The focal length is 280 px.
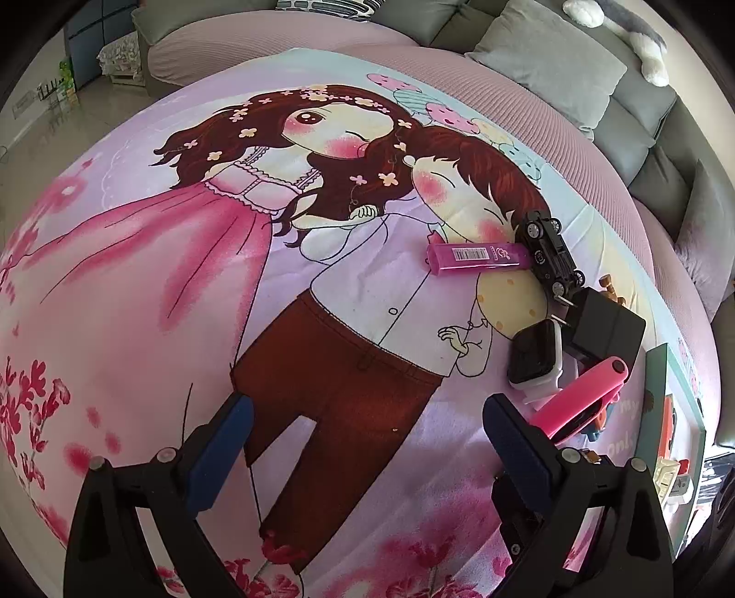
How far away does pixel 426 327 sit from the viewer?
0.14 meters

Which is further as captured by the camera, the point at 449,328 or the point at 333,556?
the point at 449,328

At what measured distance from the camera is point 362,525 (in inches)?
3.91

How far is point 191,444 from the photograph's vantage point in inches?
2.74

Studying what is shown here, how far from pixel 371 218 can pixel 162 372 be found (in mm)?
138

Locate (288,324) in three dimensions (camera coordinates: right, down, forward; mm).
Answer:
(-35, 3, 124)

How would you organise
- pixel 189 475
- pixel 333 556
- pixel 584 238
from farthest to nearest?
pixel 584 238, pixel 333 556, pixel 189 475

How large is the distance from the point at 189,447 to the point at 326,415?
0.198 ft

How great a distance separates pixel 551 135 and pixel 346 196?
0.46m

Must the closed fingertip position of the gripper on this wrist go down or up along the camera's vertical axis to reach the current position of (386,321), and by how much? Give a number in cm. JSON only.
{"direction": "up", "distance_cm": 3.2}

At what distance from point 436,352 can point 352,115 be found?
0.20 metres

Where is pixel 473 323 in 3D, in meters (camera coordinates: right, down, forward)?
(0.060, 0.004, 0.151)

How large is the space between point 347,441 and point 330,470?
0.01m

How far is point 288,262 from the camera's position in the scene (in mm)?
136

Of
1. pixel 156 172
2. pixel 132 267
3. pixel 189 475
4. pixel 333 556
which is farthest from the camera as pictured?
pixel 156 172

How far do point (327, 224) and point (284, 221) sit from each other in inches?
0.94

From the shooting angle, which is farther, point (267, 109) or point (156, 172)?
point (267, 109)

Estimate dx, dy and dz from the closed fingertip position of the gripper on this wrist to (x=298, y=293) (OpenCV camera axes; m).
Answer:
(-0.032, -0.046, 0.001)

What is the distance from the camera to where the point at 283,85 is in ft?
0.63

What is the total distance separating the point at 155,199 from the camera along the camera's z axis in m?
0.13

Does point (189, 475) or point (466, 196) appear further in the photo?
point (466, 196)

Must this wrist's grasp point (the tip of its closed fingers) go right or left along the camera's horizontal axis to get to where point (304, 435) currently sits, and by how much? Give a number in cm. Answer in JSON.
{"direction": "left", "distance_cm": 2.6}

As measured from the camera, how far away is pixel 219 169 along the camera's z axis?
147 mm

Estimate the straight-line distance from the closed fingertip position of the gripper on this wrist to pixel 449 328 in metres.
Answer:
0.06

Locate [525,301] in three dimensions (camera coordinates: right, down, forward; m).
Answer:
(0.108, -0.010, 0.170)

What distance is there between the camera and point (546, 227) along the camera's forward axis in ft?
0.54

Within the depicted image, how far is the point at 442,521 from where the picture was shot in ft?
0.35
